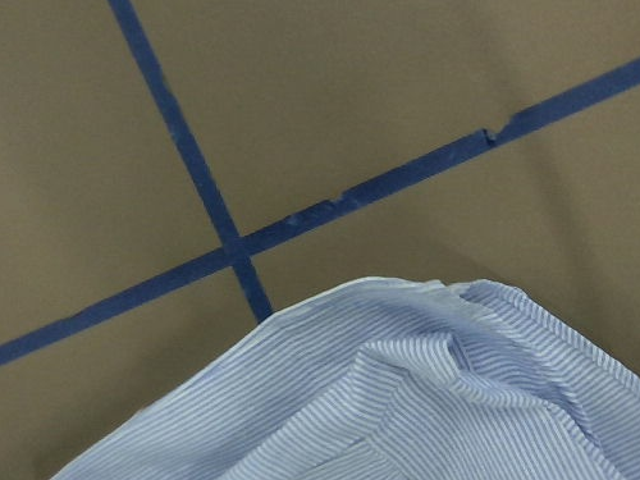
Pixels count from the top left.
Prompt: I want to know how far the spot at [562, 400] is from the camera. No need to be exact.
Response: 0.23 m

Prompt: Please tell me the depth of the spot at [545, 270] as seen from the camera. No need to be exact.
Response: 0.24 m

Prompt: What's the range from the camera to the spot at [449, 99]? No need to be exact.
Response: 0.25 m

Prompt: Distance between the spot at [188, 327] and the spot at [512, 237] please
No need to be exact.
Response: 0.15 m

Prompt: the depth at the spot at [188, 327]? No need to be exact.
Response: 0.29 m

